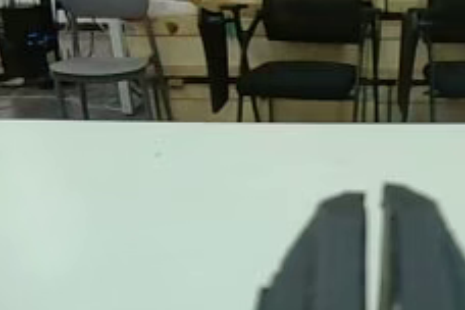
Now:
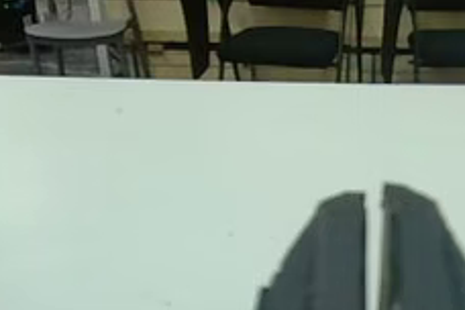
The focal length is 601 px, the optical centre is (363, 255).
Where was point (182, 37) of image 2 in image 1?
[202, 72]
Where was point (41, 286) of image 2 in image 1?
out of view
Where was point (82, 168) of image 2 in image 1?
[122, 211]
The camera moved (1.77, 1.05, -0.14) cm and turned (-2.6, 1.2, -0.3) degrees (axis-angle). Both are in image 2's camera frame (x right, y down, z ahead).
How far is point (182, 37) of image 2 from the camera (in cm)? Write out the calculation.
Same point in image 1: (202, 72)
Lens distortion: small
With the camera's turn undone = (202, 72) rotated by (2.6, -1.2, 0.3) degrees = (187, 40)
Disparity in x = 187 - 182 = 5 px, too small to triangulate
Depth by eye ~ 265.0 cm
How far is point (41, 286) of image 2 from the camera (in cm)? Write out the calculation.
Same point in image 1: out of view, so can't triangulate
Depth by eye ~ 29.9 cm
